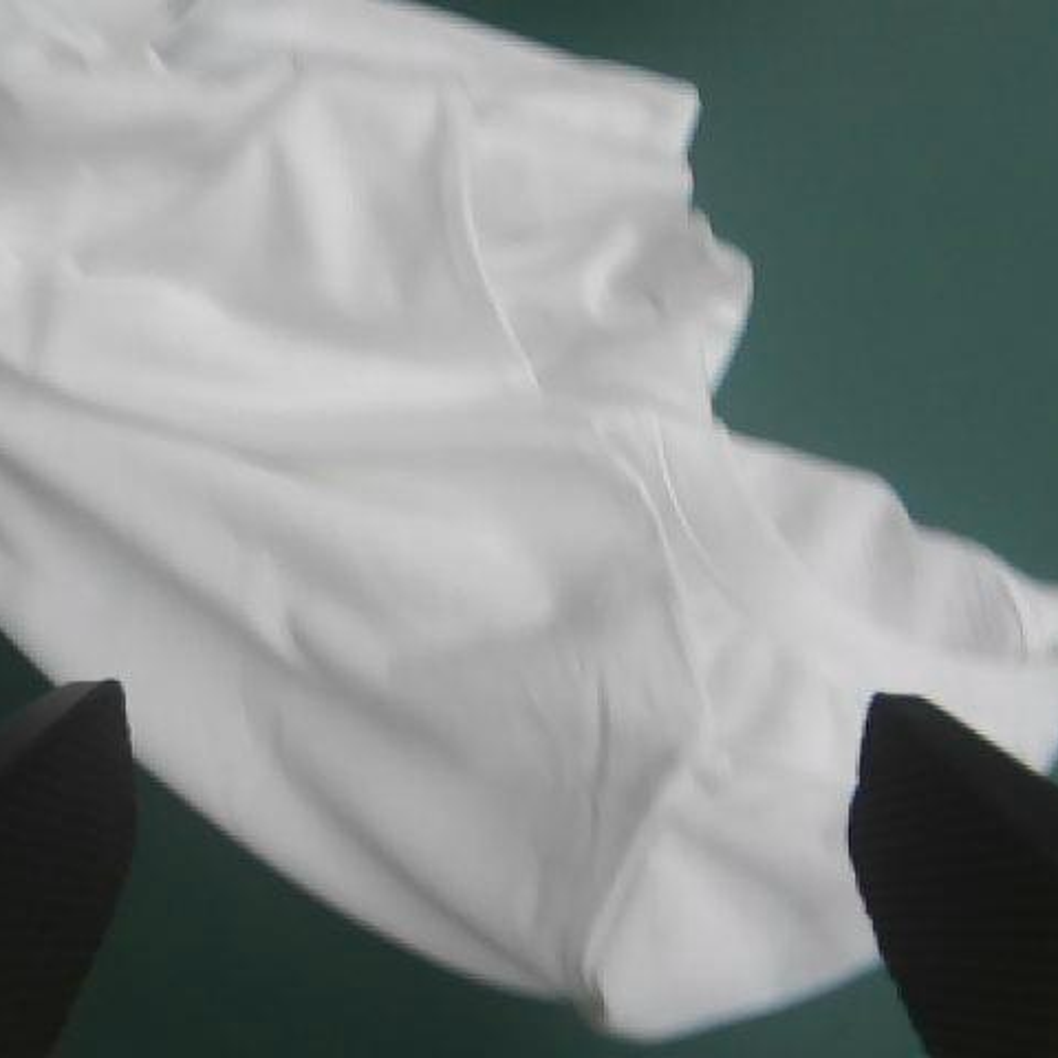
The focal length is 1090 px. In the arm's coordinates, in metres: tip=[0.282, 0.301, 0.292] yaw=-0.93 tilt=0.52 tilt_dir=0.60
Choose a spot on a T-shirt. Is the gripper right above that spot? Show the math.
T-shirt: pixel (331, 397)
Going straight down, the gripper lands at: (467, 694)
Error right in the image ≈ -0.041 m
Error up in the image ≈ 0.083 m
Image right, in the arm's axes = (cos(yaw), sin(yaw)) = (cos(-0.93), sin(-0.93)) = (0.598, -0.802)
Image up, in the arm's axes = (-sin(yaw), cos(yaw)) = (0.802, 0.598)
Move = error right · image right + error up · image up = -0.041 · (0.598, -0.802) + 0.083 · (0.802, 0.598) = (0.042, 0.083) m
New position = tip + move = (0.282, 0.301) + (0.042, 0.083) = (0.324, 0.384) m
Length of the move = √(0.042² + 0.083²) = 0.093 m
Lined up (within 0.02 m)? 0.093 ≥ 0.02, so no
